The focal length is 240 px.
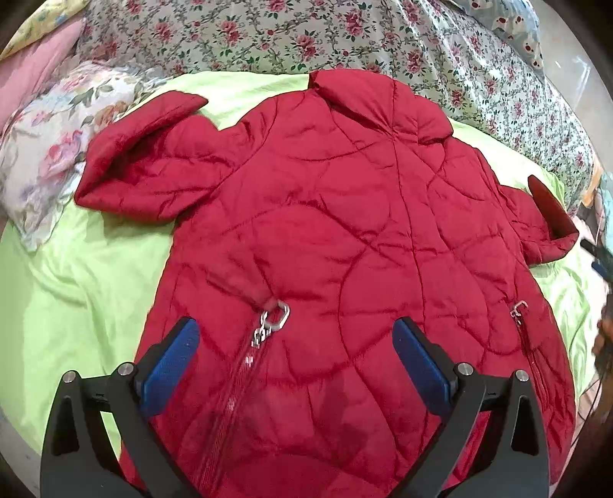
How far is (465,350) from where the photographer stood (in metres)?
0.174

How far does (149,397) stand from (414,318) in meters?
0.202

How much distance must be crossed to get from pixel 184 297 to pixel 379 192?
22.0 centimetres

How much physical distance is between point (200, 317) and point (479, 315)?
27.3 centimetres

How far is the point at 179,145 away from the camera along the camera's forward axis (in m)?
0.233

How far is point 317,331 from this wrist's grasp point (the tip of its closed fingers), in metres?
0.052

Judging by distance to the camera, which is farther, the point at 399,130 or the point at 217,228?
the point at 399,130

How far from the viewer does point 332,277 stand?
0.194 metres

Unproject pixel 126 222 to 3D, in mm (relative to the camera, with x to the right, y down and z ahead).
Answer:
(-196, -33, 219)

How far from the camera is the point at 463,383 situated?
0.181 ft

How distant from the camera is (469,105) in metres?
0.360

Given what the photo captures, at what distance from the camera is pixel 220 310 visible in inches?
6.60

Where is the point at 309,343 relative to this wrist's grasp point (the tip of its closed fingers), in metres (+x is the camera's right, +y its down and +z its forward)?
(0.010, 0.034, 0.036)

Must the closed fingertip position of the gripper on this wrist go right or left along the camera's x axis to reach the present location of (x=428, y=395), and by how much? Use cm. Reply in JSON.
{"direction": "right", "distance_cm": 5.0}

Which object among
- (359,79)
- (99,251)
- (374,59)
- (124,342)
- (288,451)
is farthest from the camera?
(374,59)

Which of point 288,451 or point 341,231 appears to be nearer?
point 288,451

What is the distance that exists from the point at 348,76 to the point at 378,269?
0.284 meters

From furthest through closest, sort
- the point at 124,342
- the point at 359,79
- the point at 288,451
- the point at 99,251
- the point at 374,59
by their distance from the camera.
the point at 374,59
the point at 359,79
the point at 99,251
the point at 124,342
the point at 288,451

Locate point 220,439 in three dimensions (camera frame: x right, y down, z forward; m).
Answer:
(-0.055, 0.136, 0.123)

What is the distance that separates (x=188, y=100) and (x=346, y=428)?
0.406 metres

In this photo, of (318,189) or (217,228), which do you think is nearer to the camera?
(217,228)

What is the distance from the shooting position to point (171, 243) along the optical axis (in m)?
0.215

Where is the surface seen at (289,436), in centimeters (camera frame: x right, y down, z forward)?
(-0.5, 13.5, 13.2)

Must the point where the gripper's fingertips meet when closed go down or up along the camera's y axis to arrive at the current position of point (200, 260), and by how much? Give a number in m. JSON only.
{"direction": "up", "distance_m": 0.027}

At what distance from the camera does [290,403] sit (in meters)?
0.143

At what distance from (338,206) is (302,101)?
0.173 meters

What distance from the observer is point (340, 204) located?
0.227 m
